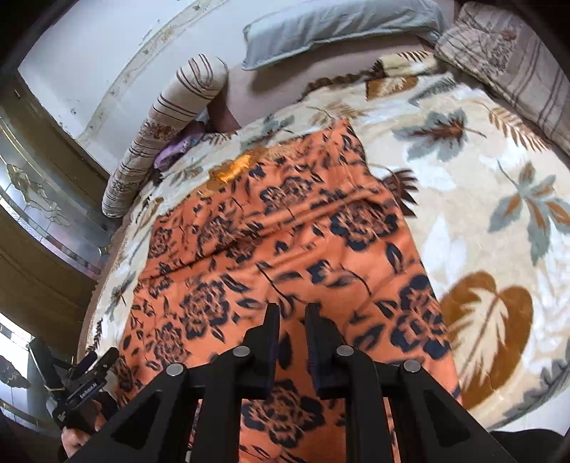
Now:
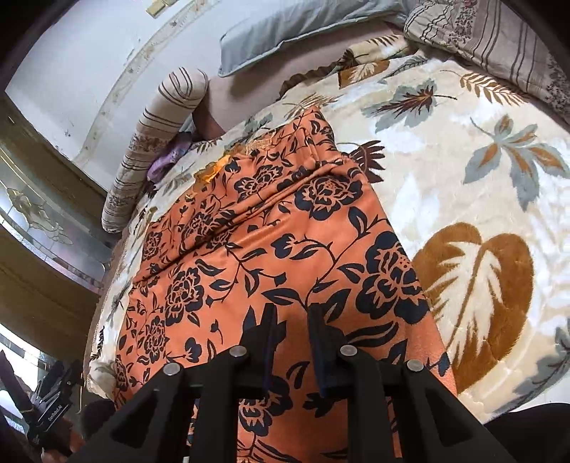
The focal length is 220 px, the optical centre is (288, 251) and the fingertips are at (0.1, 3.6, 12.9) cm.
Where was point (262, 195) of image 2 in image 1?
[294, 212]
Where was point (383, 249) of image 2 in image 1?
[416, 289]
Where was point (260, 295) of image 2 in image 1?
[296, 320]
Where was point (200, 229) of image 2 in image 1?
[221, 237]
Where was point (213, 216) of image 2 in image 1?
[237, 225]
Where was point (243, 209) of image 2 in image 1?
[272, 224]
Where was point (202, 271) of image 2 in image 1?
[228, 286]
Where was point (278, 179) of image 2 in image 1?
[310, 197]
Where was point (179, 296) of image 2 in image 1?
[200, 309]
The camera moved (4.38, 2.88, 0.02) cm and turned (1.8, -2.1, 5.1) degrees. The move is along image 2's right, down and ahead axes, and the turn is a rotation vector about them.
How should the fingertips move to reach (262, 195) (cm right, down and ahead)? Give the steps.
Same point in image 1: (294, 212)
Lens distortion: small
Without the rotation = (294, 212) rotated by (-1.8, 2.1, -5.1) degrees = (299, 218)
Shift in x = 299 − 262 = 37 px
Pixels from centre = 299 − 288 = 11 px
Depth = (focal length × move right − pixels from centre × move ahead) / shift = (220 × 4.38 − 11 × 0.02) / 37 = (963.6 − 0.22) / 37 = 963.38 / 37 = 26.0 cm
Right of the camera ≈ -3.2 cm
Down from the camera ≈ -6.8 cm
Offset = (right, down, depth) − fingertips = (-3.2, -6.8, 26.0) − (0.1, 3.6, 12.9) = (-3.3, -10.4, 13.1) cm
Between the fingers? no
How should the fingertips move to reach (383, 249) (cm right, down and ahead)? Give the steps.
Same point in image 1: (416, 289)
Lens distortion: too large to triangulate
Estimated depth ≈ 15.2 cm
Right of the camera ≈ 7.0 cm
Down from the camera ≈ -0.1 cm
Offset = (right, down, depth) − fingertips = (7.0, -0.1, 15.2) − (0.1, 3.6, 12.9) = (6.9, -3.7, 2.3) cm
Between the fingers? no
